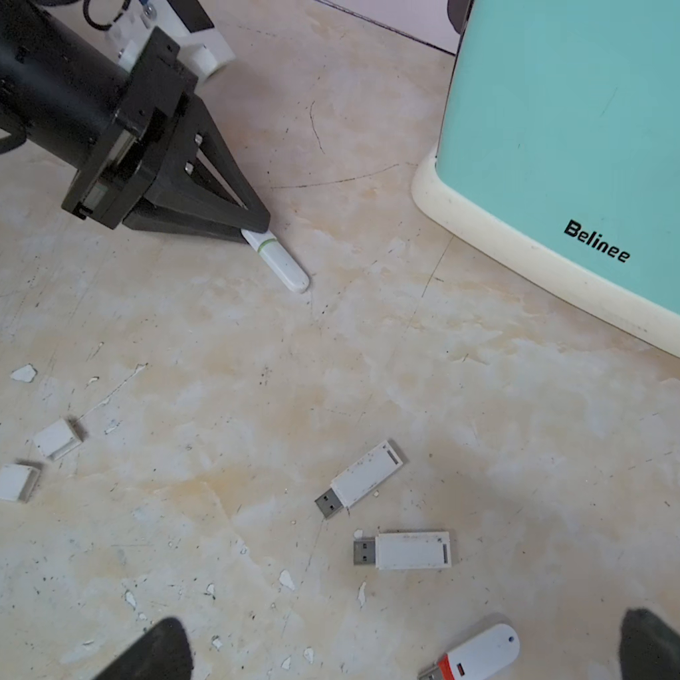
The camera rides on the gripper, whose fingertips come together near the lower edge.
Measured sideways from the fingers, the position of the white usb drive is 3.6 inches to the left.
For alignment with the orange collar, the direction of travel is right.
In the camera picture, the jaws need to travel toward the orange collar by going down.
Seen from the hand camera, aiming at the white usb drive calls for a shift up.
